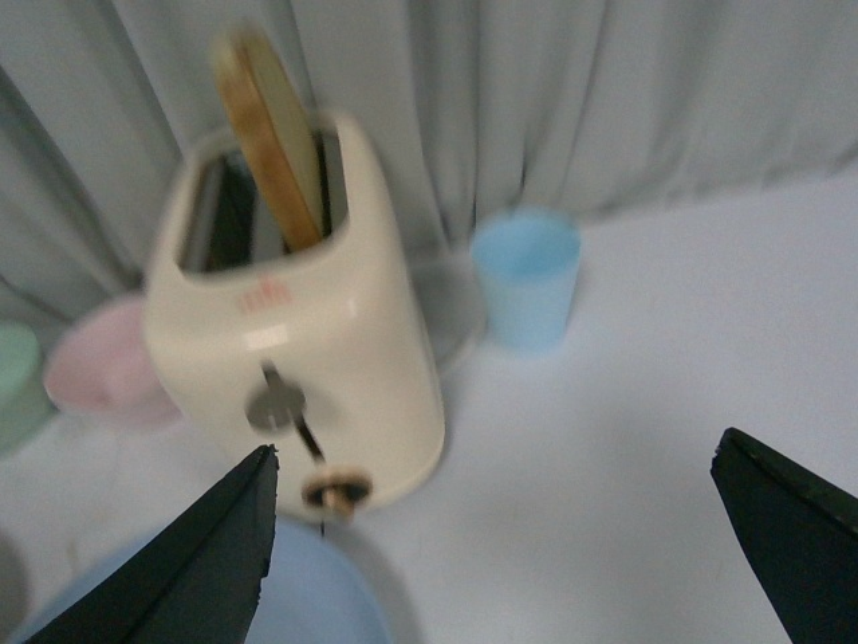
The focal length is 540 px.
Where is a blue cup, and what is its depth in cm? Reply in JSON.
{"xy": [526, 251], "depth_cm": 43.8}
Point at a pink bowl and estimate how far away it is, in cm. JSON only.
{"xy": [99, 372], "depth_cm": 44.4}
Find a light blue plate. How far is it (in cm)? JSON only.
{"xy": [317, 600], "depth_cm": 31.3}
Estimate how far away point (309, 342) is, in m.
0.244
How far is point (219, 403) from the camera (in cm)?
24.9
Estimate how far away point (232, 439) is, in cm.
26.3
